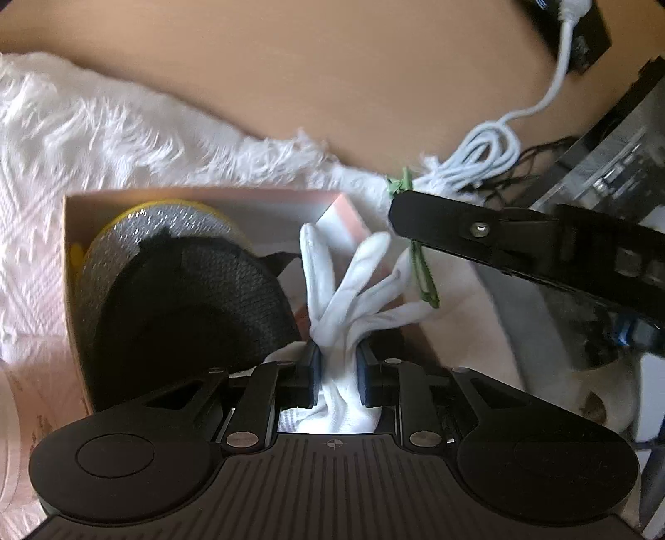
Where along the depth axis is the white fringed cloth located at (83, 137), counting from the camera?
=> 4.9 inches
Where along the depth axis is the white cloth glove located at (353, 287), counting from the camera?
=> 6.1 inches
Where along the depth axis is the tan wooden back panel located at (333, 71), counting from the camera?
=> 7.9 inches
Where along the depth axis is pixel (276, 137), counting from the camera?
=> 9.4 inches
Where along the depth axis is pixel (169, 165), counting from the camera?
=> 6.7 inches
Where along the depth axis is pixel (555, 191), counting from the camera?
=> 10.7 inches
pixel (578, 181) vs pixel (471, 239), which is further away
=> Pixel (578, 181)
